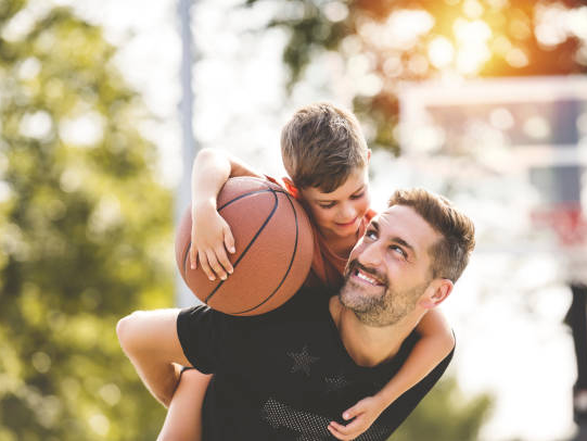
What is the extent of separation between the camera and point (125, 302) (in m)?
16.7

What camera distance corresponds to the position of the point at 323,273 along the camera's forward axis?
3104mm

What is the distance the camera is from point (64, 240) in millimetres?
15695

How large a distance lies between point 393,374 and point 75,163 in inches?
527

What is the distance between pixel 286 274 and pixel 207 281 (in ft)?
0.89

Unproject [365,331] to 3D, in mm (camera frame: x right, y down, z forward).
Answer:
(257, 399, 2940)

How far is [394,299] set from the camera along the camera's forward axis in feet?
9.49

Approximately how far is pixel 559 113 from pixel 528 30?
2.74 meters

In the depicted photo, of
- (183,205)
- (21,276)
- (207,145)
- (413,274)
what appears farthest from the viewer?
(21,276)

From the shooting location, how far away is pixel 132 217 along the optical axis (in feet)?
53.4

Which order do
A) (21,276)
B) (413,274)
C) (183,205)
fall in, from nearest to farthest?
(413,274), (183,205), (21,276)

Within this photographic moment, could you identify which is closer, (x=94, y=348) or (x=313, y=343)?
(x=313, y=343)

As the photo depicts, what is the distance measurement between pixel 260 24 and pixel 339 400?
10542 mm

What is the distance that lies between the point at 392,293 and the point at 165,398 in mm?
1059

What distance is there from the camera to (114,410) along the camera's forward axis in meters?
17.1

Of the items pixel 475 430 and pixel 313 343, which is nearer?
pixel 313 343

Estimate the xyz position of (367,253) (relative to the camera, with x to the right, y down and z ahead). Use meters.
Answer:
(0.26, 0.11, 2.84)

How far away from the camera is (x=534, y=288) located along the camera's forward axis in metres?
13.2

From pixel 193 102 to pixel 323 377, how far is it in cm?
465

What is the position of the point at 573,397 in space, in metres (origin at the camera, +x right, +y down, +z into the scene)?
(3.63, 2.29, 10.59)

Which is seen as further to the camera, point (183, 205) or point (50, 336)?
point (50, 336)

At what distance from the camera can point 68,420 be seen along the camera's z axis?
15.6 m

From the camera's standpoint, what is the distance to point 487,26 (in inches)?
457
